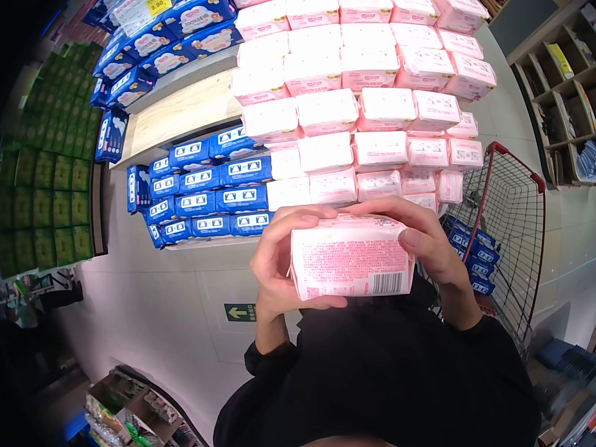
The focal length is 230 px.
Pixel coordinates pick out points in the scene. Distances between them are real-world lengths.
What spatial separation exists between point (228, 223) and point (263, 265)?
1.465 feet

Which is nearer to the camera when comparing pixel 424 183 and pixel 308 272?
pixel 308 272

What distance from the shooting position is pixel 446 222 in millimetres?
792

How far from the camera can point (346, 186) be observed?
48.1 cm

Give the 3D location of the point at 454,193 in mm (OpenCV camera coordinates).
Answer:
(392, -81, 479)

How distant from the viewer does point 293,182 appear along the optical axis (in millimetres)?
523

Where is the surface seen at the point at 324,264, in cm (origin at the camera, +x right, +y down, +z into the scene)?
(2.1, 3.3, 18.3)

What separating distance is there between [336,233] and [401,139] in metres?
0.327

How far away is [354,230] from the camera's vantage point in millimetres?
177

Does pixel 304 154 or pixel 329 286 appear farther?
pixel 304 154

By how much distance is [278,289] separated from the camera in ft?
0.723

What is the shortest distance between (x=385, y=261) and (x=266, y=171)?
421mm

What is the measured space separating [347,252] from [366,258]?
0.054ft

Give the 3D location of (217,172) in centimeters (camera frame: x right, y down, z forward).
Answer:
(-21.5, -13.2, 56.5)

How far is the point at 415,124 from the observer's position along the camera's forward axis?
0.381 meters

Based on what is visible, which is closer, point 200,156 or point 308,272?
point 308,272

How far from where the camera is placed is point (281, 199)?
53.0 cm

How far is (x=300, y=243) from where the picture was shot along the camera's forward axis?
18.3 cm

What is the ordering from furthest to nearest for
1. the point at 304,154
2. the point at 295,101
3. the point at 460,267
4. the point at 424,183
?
the point at 424,183
the point at 304,154
the point at 295,101
the point at 460,267

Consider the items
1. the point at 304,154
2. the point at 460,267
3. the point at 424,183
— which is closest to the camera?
the point at 460,267

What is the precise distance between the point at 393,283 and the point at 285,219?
10.5 cm

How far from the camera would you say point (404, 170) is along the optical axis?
512 millimetres

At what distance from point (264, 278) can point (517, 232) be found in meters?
1.132
